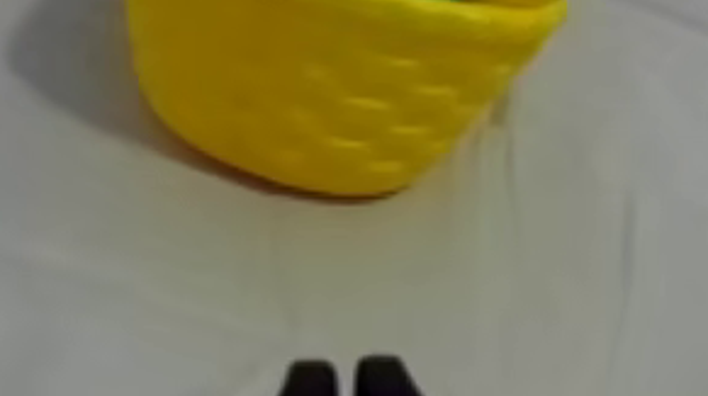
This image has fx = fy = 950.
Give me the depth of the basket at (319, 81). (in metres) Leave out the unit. 0.378
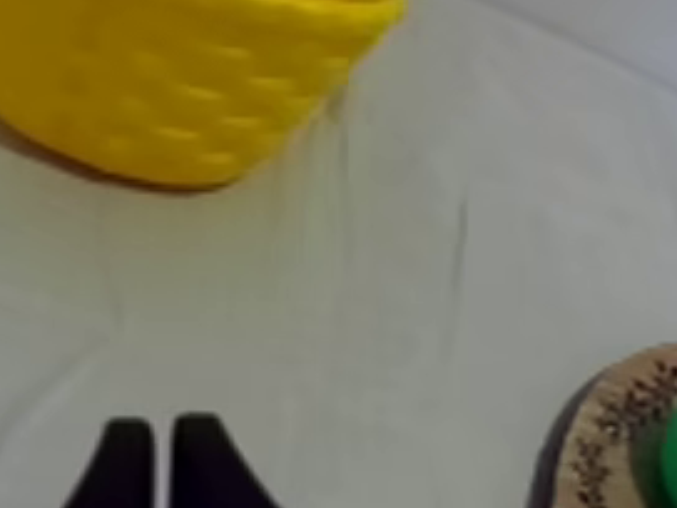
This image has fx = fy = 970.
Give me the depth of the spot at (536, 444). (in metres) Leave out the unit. 0.419
